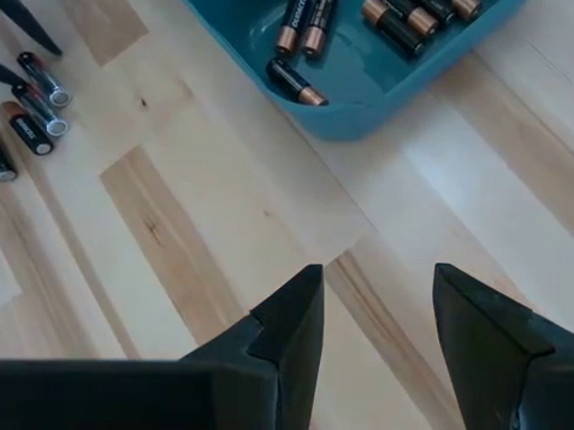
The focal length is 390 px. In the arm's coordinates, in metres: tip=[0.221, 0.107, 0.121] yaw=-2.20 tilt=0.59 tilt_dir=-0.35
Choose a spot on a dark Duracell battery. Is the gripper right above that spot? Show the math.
Dark Duracell battery: pixel (3, 171)
Spot straight below the gripper: (395, 293)
Gap right in the picture ≈ -0.276 m
Gap up in the picture ≈ 0.085 m
Picture right, in the arm's axes = (cos(yaw), sin(yaw)) = (cos(-2.20), sin(-2.20)) = (-0.589, -0.808)
Picture up, in the arm's axes = (-sin(yaw), cos(yaw)) = (0.808, -0.589)
Move = gap right × picture right + gap up × picture up = -0.276 × (-0.589, -0.808) + 0.085 × (0.808, -0.589) = (0.231, 0.173) m
Goal = tip + move = (0.221, 0.107) + (0.231, 0.173) = (0.452, 0.280) m
Length of the move = √(0.231² + 0.173²) = 0.289 m
Lined up (within 0.02 m)? 0.289 ≥ 0.02, so no
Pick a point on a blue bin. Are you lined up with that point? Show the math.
Blue bin: pixel (364, 76)
Spot straight below the gripper: (395, 293)
Gap right in the picture ≈ -0.017 m
Gap up in the picture ≈ 0.140 m
Picture right, in the arm's axes = (cos(yaw), sin(yaw)) = (cos(-2.20), sin(-2.20)) = (-0.589, -0.808)
Picture up, in the arm's axes = (-sin(yaw), cos(yaw)) = (0.808, -0.589)
Move = gap right × picture right + gap up × picture up = -0.017 × (-0.589, -0.808) + 0.140 × (0.808, -0.589) = (0.123, -0.069) m
Goal = tip + move = (0.221, 0.107) + (0.123, -0.069) = (0.344, 0.038) m
Length of the move = √(0.123² + (-0.069)²) = 0.141 m
Lined up (within 0.02 m)? 0.141 ≥ 0.02, so no
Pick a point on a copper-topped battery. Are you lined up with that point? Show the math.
Copper-topped battery: pixel (414, 16)
Spot straight below the gripper: (395, 293)
Gap right in the picture ≈ 0.018 m
Gap up in the picture ≈ 0.172 m
Picture right, in the arm's axes = (cos(yaw), sin(yaw)) = (cos(-2.20), sin(-2.20)) = (-0.589, -0.808)
Picture up, in the arm's axes = (-sin(yaw), cos(yaw)) = (0.808, -0.589)
Move = gap right × picture right + gap up × picture up = 0.018 × (-0.589, -0.808) + 0.172 × (0.808, -0.589) = (0.128, -0.116) m
Goal = tip + move = (0.221, 0.107) + (0.128, -0.116) = (0.349, -0.009) m
Length of the move = √(0.128² + (-0.116)²) = 0.173 m
Lined up (within 0.02 m)? 0.173 ≥ 0.02, so no
